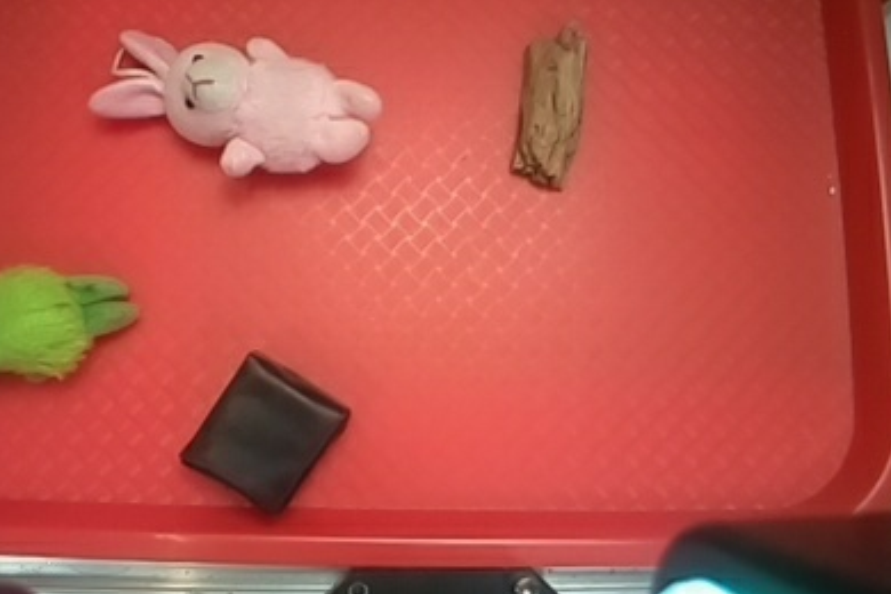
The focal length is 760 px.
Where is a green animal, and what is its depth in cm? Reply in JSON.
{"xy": [33, 320], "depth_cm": 25.6}
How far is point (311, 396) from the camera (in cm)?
26.9
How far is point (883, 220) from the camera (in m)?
0.285
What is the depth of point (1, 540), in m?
0.266
